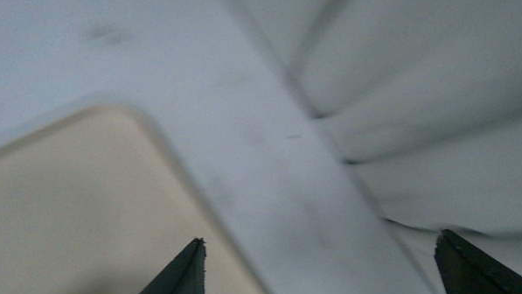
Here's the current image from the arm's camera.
What lateral offset do the fingertips have to make up to be aligned with the plate at [83, 211]? -> 14.9 cm left.
What's the approach distance from the fingertips to the plate at [83, 211]? -> Roughly 12.4 cm.
